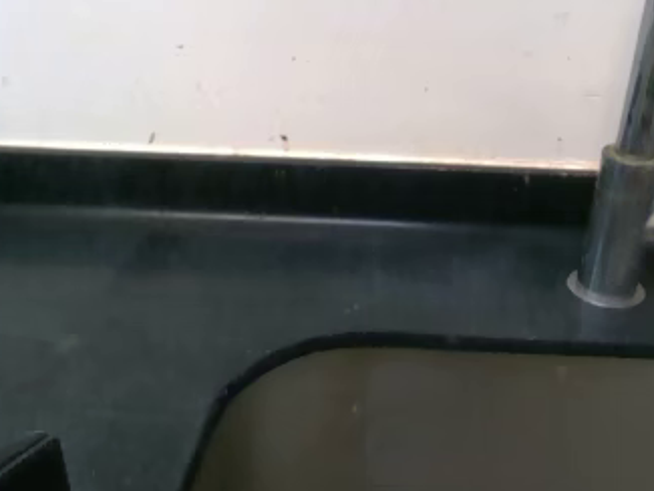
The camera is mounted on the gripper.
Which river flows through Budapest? The Danube
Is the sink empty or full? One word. Empty
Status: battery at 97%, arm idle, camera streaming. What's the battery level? 97%
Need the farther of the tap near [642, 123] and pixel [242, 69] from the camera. Pixel [242, 69].
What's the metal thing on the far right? The base of a tap
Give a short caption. A dark countertop with a sink basin set against a pale wall.
